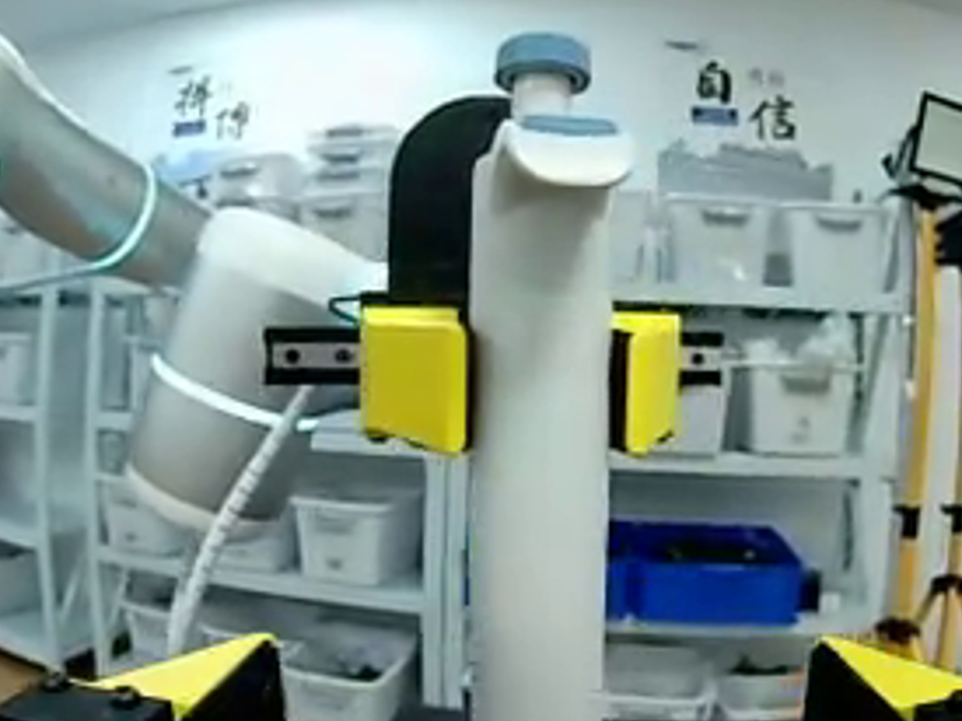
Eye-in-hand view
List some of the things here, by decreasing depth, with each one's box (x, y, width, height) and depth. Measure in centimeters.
- white storage bin: [605, 644, 105, 77]; 199.1 cm
- white storage bin: [101, 480, 88, 76]; 195.2 cm
- white storage bin: [301, 186, 87, 73]; 191.1 cm
- white storage bin: [290, 494, 130, 90]; 188.5 cm
- white storage bin: [665, 196, 108, 91]; 183.4 cm
- white storage bin: [609, 189, 49, 95]; 182.6 cm
- white storage bin: [777, 203, 119, 98]; 178.0 cm
- white storage bin: [738, 332, 119, 123]; 172.4 cm
- blue plastic bin: [619, 522, 186, 104]; 171.3 cm

